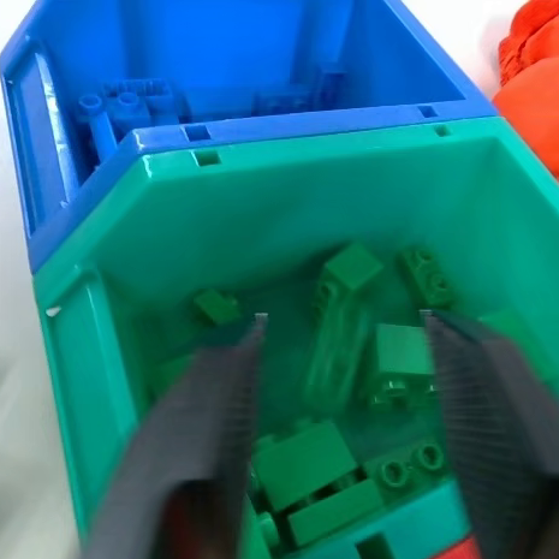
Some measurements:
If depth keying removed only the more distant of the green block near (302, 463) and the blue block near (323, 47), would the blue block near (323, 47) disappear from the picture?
yes

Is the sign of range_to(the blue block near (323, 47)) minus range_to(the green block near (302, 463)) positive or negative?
positive

